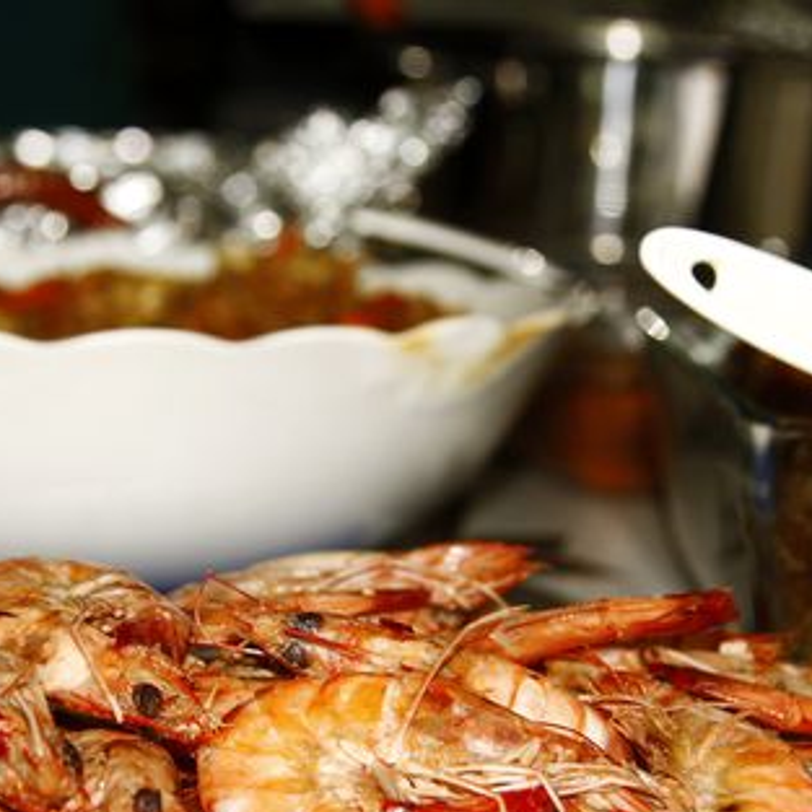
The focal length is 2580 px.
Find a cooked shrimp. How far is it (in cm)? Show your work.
Location: (380, 753)
Opposite edges: (203, 779), (634, 774)
Size in pixels = sqrt((634 - 203)**2 + (779 - 774)**2) = 431 px
Actual size ~ 7.3 cm
Depth = focal length * actual size / size in pixels = 2580 * 7.3 / 431 = 43.7 cm
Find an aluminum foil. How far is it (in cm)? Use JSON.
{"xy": [97, 164], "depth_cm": 89.4}
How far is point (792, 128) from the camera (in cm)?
89.1
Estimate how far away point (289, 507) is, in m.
0.571
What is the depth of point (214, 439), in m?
0.555
